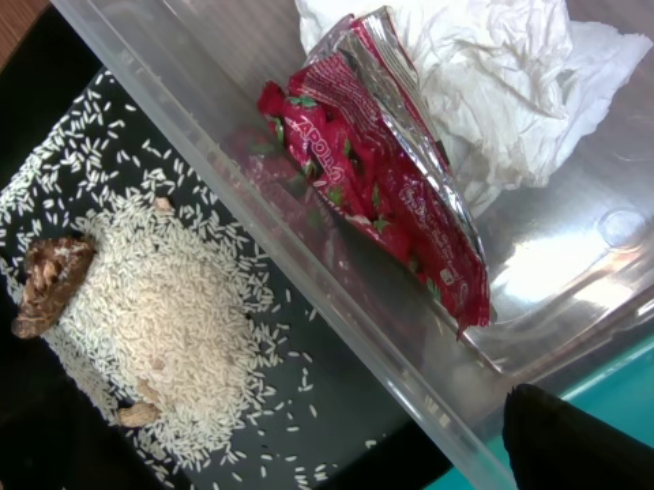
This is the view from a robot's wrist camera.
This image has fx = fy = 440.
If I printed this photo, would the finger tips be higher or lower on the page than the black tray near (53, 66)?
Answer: lower
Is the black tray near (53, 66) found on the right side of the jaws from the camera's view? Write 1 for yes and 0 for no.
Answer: 0
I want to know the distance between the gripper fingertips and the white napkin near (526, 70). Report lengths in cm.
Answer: 14.8
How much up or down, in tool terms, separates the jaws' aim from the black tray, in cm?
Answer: up: 5.6
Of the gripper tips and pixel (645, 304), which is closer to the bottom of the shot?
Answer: the gripper tips
